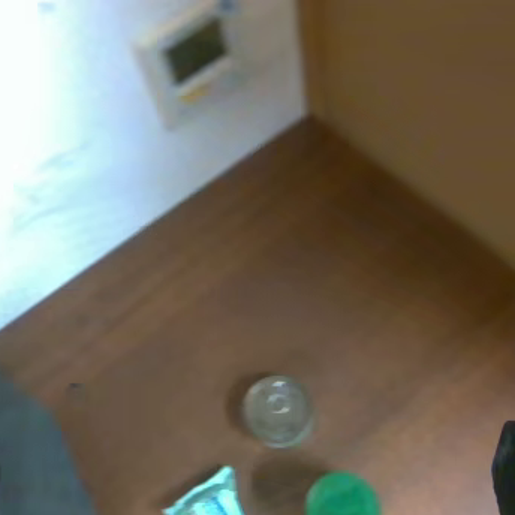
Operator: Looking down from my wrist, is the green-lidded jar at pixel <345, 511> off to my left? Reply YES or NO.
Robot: NO
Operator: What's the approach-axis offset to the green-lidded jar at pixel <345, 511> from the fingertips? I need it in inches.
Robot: 9.2 in
